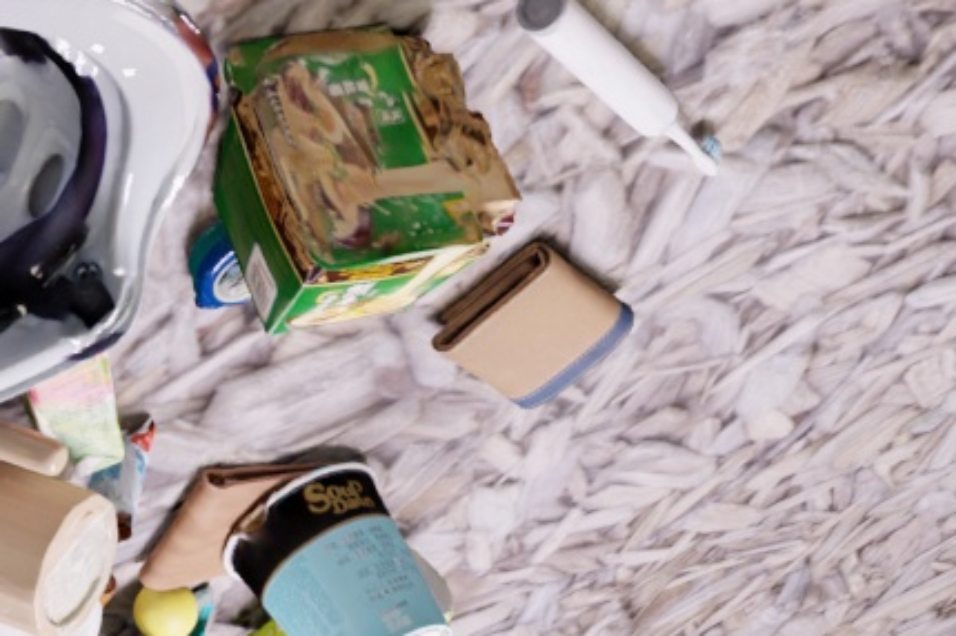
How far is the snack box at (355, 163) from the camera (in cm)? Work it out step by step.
Edge pixels: (212, 196), (520, 196)
Physical size ≈ 14.2 cm
Size in pixels = 520 - 212 = 308 px
Focal length ≈ 2040 px
Distance from the camera = focal length * physical size / size in pixels = 2040 * 14.2 / 308 = 94.1 cm
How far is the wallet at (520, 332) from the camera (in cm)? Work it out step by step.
Edge pixels: (575, 260), (469, 375)
Physical size ≈ 9.1 cm
Size in pixels = sqrt((575 - 469)^2 + (375 - 260)^2) = 156 px
Distance from the camera = focal length * physical size / size in pixels = 2040 * 9.1 / 156 = 119.0 cm
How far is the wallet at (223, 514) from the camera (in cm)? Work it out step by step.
Edge pixels: (139, 583), (341, 462)
Physical size ≈ 14.5 cm
Size in pixels = sqrt((341 - 139)^2 + (583 - 462)^2) = 235 px
Distance from the camera = focal length * physical size / size in pixels = 2040 * 14.5 / 235 = 125.9 cm
